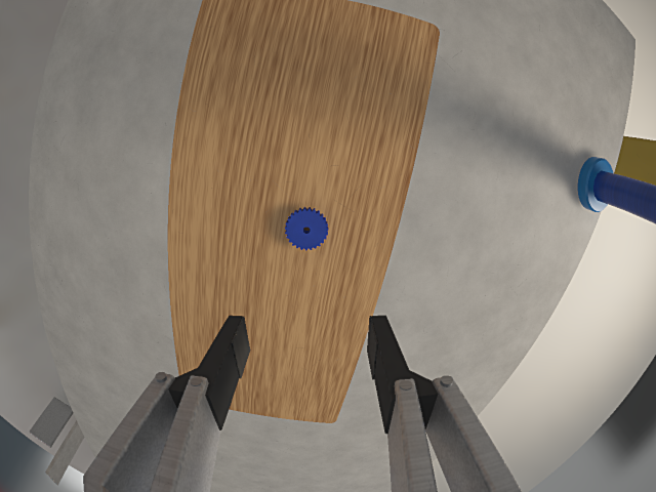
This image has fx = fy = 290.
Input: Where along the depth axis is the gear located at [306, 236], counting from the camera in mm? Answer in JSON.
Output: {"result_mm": 340}
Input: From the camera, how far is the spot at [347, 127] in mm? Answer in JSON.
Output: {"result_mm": 309}
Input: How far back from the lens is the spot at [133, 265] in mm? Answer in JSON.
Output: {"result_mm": 356}
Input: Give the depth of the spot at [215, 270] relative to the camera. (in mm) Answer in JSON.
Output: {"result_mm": 362}
